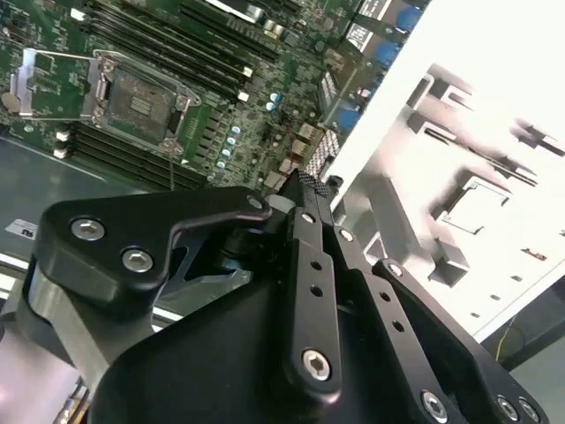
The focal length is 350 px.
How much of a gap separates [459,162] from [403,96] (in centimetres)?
22.9

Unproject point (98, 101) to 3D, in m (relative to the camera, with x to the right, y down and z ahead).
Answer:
(-0.174, -0.103, 0.329)

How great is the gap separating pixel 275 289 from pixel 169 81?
288 millimetres

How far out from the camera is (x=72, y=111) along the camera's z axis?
342mm

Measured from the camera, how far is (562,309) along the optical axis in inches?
62.44

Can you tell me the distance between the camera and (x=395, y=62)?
167 mm

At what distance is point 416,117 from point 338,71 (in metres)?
0.125

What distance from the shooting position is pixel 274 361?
67 mm

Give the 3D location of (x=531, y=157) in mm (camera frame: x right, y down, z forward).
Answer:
(261, -54, 360)

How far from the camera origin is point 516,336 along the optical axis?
1.702 metres

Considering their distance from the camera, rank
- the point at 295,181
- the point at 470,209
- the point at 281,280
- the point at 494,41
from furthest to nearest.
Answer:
the point at 470,209 → the point at 494,41 → the point at 295,181 → the point at 281,280

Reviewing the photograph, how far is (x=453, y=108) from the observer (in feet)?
1.109

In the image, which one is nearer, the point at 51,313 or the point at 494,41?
the point at 51,313

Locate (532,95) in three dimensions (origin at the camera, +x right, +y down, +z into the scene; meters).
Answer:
(0.243, -0.110, 0.334)

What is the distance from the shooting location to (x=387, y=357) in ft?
0.252

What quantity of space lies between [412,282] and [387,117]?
0.097 metres

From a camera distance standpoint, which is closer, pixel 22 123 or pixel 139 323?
pixel 139 323

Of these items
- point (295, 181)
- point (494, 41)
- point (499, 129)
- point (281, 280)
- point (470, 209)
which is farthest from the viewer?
point (470, 209)

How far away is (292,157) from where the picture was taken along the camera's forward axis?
335 millimetres

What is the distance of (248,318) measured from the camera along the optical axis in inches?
3.08

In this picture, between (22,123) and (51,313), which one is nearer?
(51,313)

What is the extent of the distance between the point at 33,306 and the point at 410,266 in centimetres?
24.3

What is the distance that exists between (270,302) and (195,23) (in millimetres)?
286
